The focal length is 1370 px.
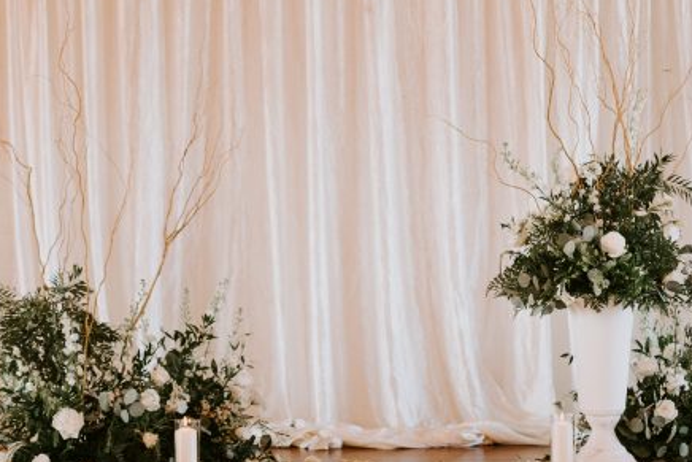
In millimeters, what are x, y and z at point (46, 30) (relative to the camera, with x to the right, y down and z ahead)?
(-1428, -956, 6545)

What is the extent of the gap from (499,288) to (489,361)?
116 cm

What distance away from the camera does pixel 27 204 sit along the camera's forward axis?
651 centimetres

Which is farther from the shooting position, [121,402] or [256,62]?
[256,62]

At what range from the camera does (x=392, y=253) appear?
6.49m

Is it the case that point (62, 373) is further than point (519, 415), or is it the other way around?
point (519, 415)

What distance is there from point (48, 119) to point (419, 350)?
207cm

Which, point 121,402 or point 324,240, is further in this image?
point 324,240

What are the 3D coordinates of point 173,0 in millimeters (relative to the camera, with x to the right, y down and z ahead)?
(-826, -1104, 6540)

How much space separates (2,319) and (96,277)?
1330 millimetres

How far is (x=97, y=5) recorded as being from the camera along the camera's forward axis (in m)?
6.54

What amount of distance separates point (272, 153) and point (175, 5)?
85cm

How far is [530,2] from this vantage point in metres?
6.53

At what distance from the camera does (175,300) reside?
256 inches

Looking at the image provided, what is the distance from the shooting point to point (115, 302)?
650 cm

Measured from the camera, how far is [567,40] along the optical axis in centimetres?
653

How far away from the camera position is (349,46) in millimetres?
6555

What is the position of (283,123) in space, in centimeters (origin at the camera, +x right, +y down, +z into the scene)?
(-30, -52, 653)

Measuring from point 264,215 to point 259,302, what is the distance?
409mm

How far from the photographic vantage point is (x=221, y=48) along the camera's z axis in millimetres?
6550

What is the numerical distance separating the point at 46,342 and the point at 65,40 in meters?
1.88
